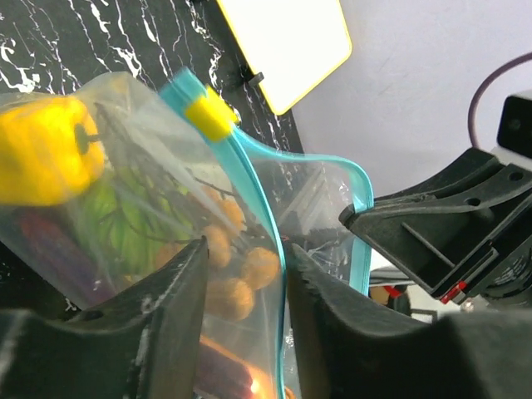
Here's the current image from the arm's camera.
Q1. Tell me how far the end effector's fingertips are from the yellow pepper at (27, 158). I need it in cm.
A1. around 15 centimeters

